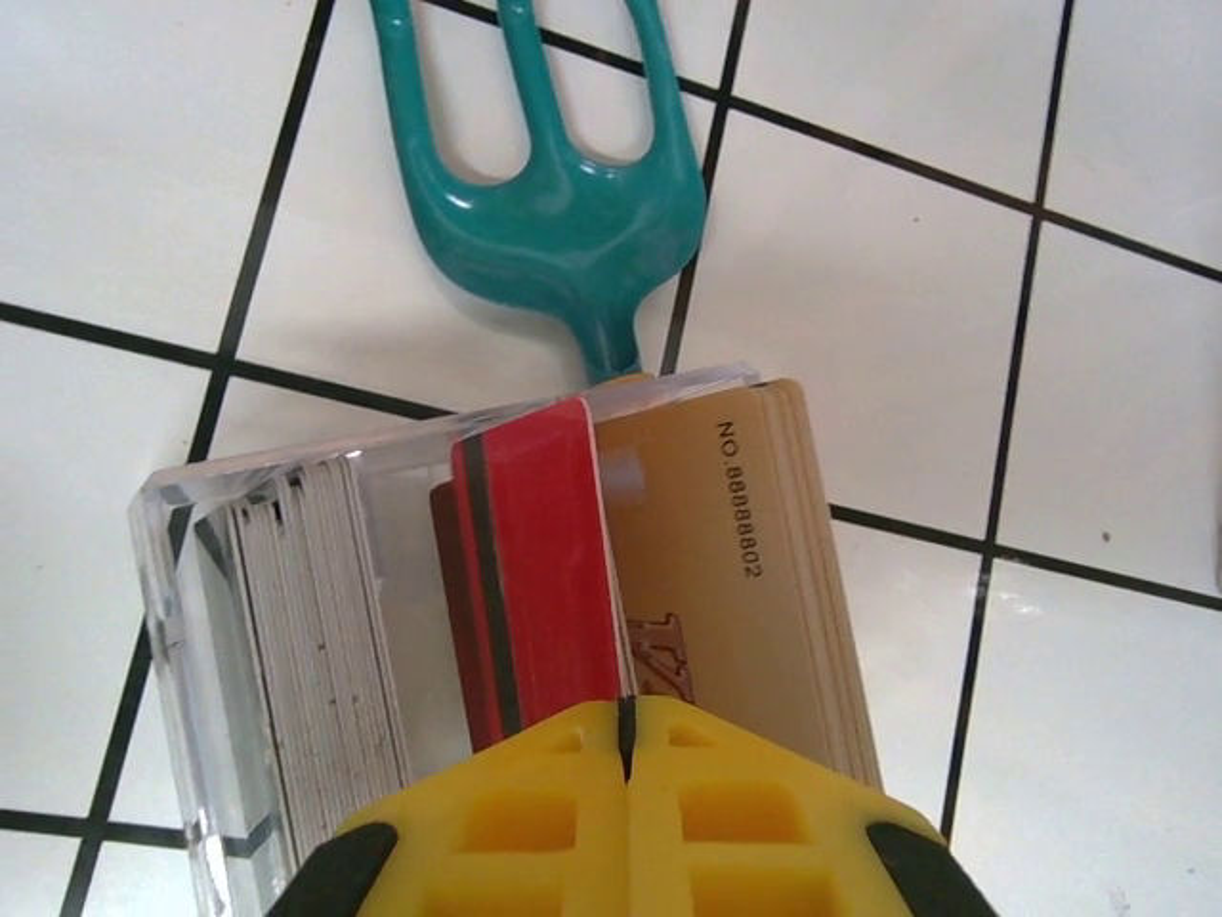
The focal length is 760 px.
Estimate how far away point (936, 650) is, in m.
0.20
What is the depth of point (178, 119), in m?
0.17
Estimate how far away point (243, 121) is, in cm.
17.0
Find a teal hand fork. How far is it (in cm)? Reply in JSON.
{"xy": [569, 239], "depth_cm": 18.0}
